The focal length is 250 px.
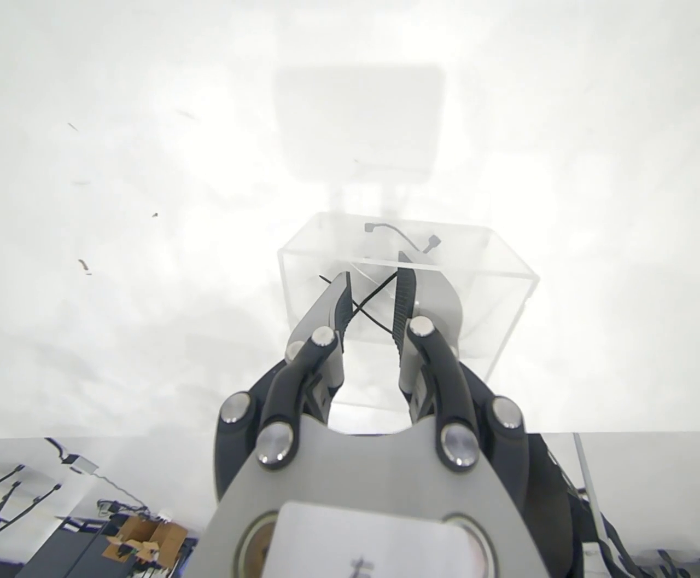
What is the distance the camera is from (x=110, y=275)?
163mm

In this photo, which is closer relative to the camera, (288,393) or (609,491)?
(288,393)

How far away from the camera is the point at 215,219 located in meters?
0.135

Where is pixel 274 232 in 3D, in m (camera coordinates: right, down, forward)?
(-0.054, -0.021, 0.135)

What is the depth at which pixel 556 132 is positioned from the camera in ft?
0.326

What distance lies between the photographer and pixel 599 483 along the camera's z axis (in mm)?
1576

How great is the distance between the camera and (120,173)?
126 millimetres

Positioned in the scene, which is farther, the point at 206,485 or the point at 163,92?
the point at 206,485

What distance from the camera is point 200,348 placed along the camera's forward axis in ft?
0.640

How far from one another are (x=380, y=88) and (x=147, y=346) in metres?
0.252

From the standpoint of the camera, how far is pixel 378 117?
0.336ft

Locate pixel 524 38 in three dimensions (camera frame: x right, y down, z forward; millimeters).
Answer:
(54, -82, 86)

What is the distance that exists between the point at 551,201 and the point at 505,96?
0.051 meters

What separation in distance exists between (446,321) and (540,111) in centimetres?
9.0

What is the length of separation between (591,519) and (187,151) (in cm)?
128.3

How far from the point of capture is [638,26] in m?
0.081

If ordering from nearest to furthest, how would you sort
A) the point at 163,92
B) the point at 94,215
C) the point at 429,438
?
the point at 429,438, the point at 163,92, the point at 94,215
